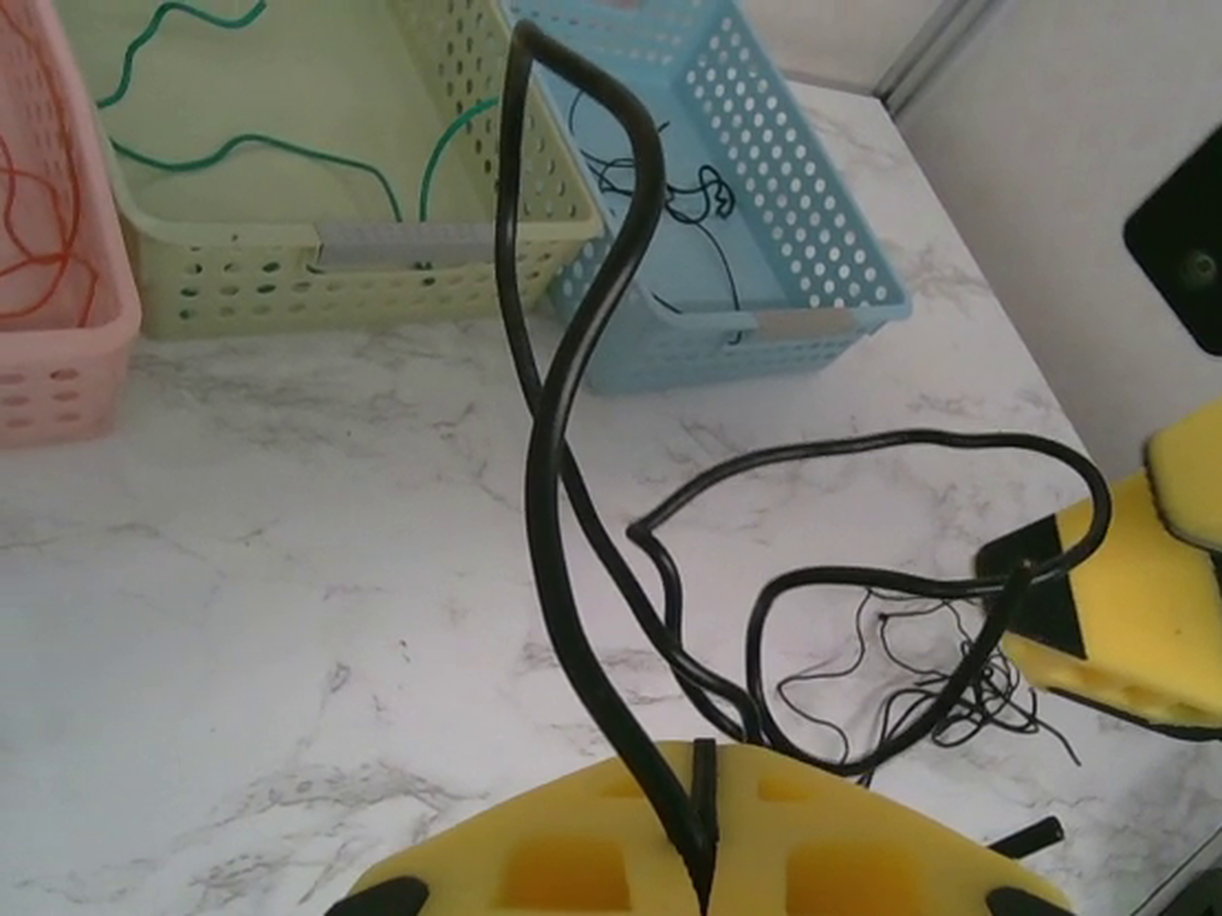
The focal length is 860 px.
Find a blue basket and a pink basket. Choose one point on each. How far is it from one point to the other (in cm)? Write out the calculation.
Blue basket: at (817, 280), depth ≈ 58.9 cm
Pink basket: at (69, 307), depth ≈ 35.1 cm
Difference across the image ≈ 35.1 cm
Depth difference = 58.9 - 35.1 = 23.8 cm
Straight-line distance = √(difference across the image² + depth difference²) = √(35.1² + 23.8²) = 42.4 cm
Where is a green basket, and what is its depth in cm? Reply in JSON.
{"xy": [357, 78], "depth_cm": 49.5}
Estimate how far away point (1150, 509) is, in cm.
17.4
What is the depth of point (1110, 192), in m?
0.753
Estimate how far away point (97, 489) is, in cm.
33.4
